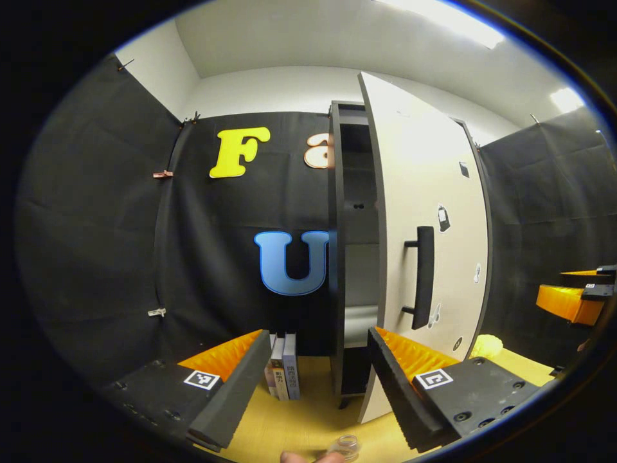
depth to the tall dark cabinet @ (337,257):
0.37 metres
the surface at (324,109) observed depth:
0.90 metres
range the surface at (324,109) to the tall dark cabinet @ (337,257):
0.94 metres
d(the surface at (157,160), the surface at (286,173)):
0.61 metres
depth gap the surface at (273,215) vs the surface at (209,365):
0.72 metres
